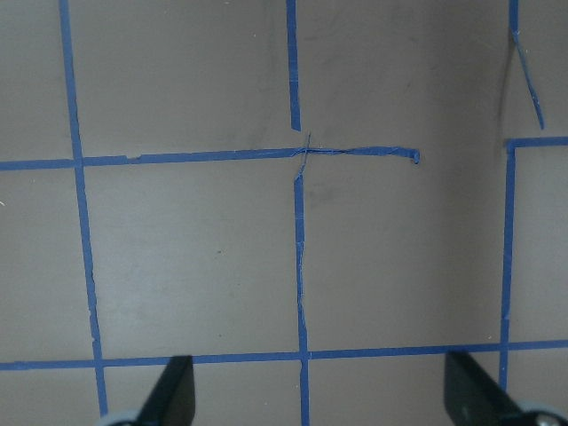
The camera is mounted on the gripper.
Prompt: What is the depth value of the surface at (x=192, y=90) (meters)?
Response: 0.449 meters

Prompt: I want to know how far the surface at (x=276, y=233) is from the surface at (x=437, y=173). I need it in meters.
Response: 0.193 meters

Prompt: Determine whether the surface at (x=437, y=173) is positioned at a distance of less than 0.22 meters from the camera.
Response: no

Prompt: Estimate depth: the surface at (x=27, y=199). I need it in meters.
Response: 0.467 meters

Prompt: Measure how far the surface at (x=27, y=199) and the surface at (x=546, y=48) are from each other. I need it in meters.
Response: 0.596 meters

Prompt: For this image, determine the depth of the surface at (x=311, y=376). I need it in meters.
Response: 0.495 meters

Prompt: Find the distance between the surface at (x=90, y=208) and the surface at (x=192, y=90). I need it in meters.
Response: 0.177 meters

